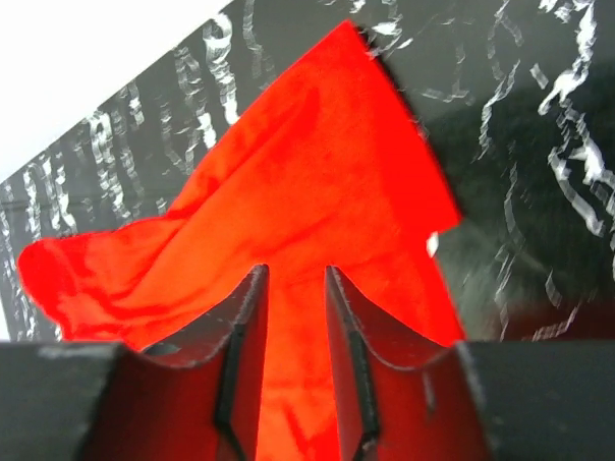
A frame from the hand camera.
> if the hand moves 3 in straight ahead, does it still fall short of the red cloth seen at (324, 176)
Yes.
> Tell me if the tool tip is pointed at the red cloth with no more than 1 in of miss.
No.
